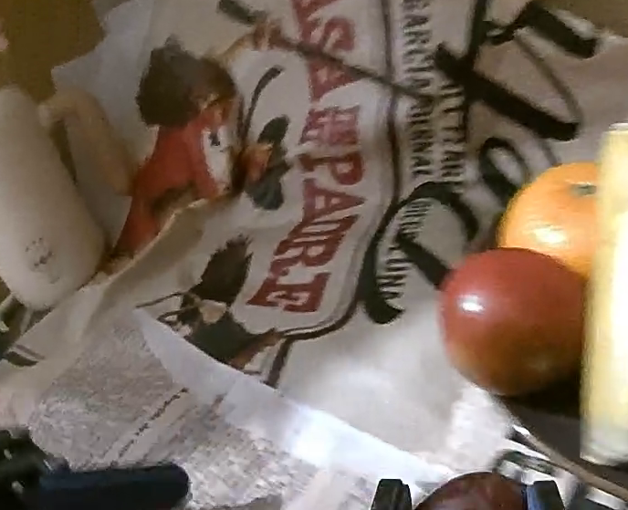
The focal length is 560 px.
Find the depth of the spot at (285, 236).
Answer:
About 31.8 cm
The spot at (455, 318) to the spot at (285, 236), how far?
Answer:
About 16.8 cm
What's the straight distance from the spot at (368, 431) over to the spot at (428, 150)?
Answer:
About 16.3 cm
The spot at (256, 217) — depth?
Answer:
About 33.8 cm
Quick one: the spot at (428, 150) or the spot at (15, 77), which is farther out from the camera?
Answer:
The spot at (15, 77)
